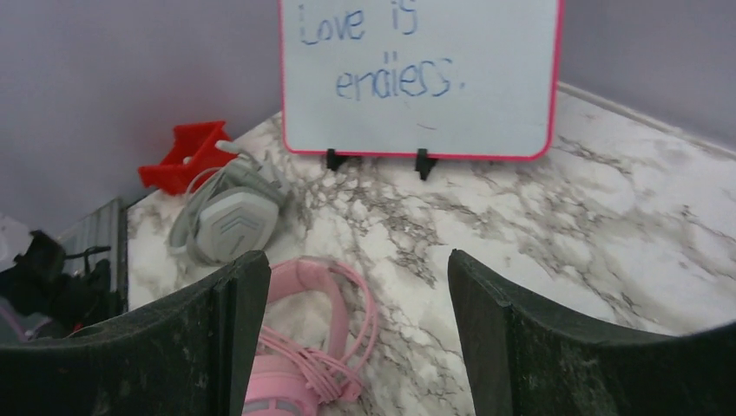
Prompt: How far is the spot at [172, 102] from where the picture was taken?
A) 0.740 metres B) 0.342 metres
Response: A

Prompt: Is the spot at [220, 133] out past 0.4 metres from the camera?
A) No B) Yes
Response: B

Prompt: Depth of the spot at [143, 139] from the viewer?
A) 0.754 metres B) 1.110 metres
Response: A

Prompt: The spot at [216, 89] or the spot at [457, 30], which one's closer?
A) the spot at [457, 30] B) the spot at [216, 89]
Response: A

